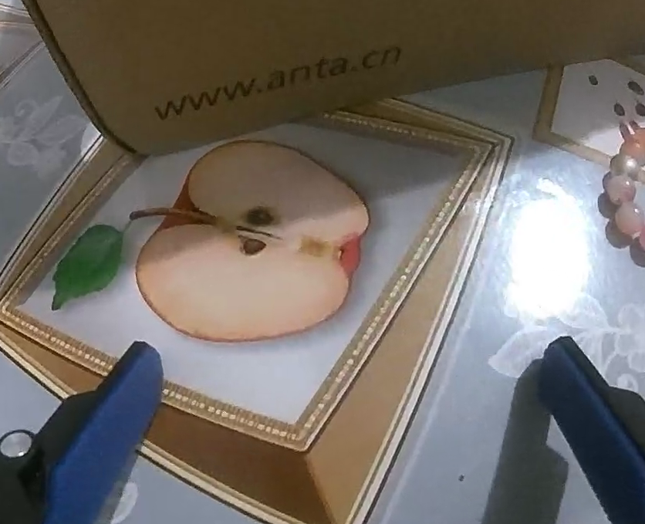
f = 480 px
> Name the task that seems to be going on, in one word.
Grasping
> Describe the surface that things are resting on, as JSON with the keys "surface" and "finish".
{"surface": "patterned tabletop or table covering", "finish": "glossy"}
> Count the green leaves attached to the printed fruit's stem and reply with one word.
One
> Give me the range from the camera to the tabletop seen at (412, 466).
around 10.8 cm
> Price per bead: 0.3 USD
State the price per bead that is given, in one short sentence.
The price per bead is 0.3 USD.
> Camera-to-printed half apple seen at (254, 238) range?
around 13.5 cm
